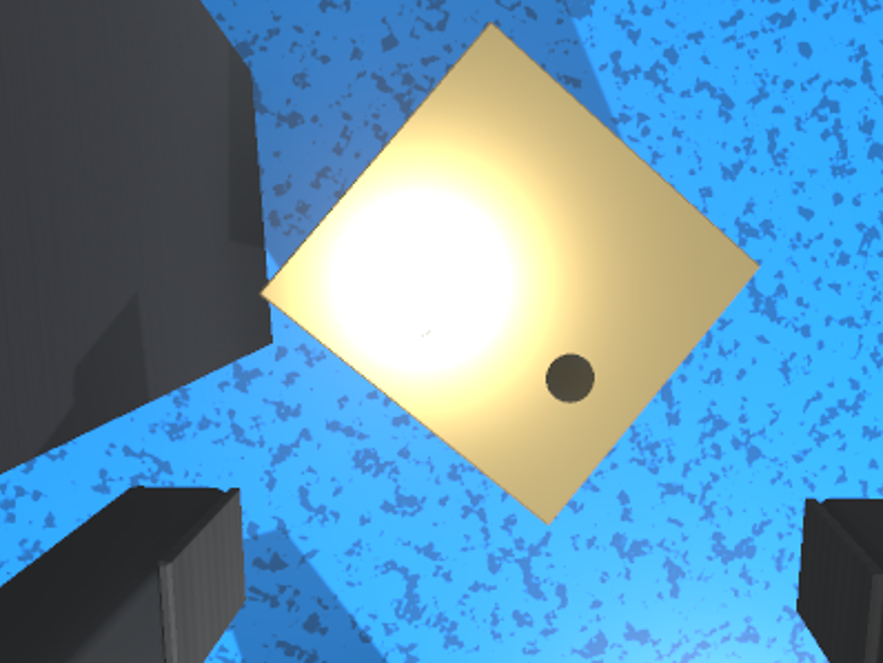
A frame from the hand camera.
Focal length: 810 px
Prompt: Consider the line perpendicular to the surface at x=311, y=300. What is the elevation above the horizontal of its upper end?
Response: 90 degrees

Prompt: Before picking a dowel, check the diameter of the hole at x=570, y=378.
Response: 1.1 centimetres

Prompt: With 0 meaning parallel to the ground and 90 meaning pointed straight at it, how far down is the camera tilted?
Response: 86 degrees

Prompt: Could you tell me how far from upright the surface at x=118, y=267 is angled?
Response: 0 degrees

